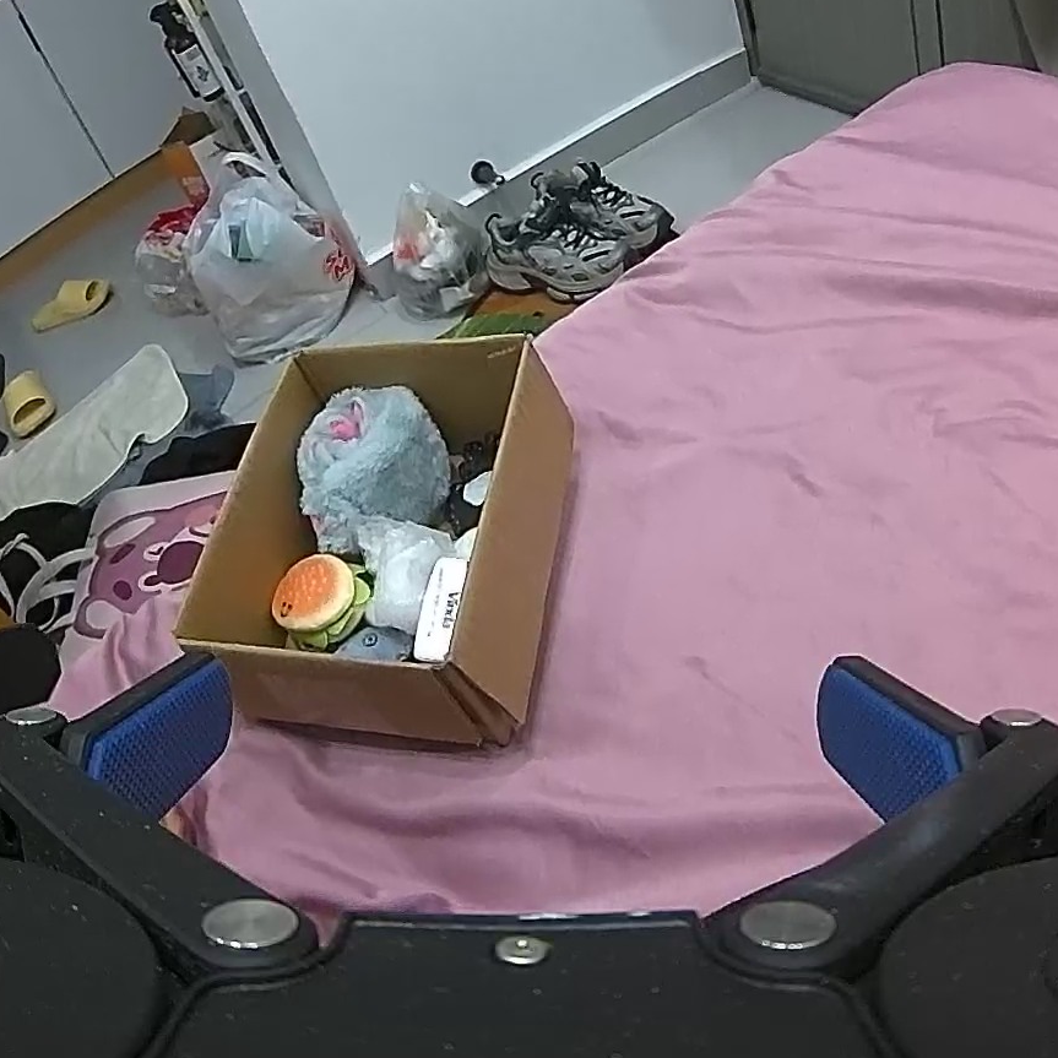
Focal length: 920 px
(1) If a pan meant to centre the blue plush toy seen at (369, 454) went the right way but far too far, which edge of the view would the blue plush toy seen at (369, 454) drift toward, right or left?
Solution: Right.
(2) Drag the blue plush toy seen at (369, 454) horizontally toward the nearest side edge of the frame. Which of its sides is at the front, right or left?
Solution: Left.
